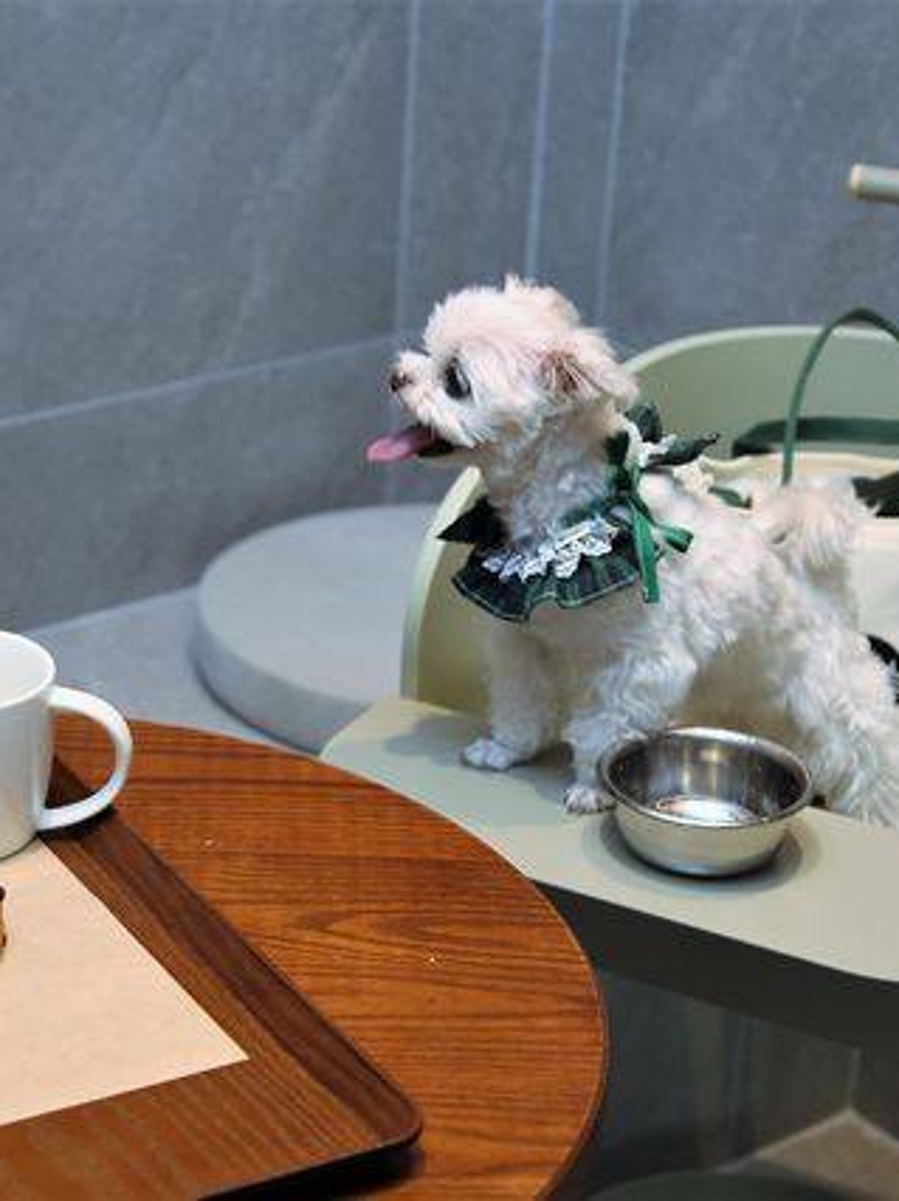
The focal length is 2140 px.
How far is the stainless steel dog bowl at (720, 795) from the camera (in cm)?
108.0
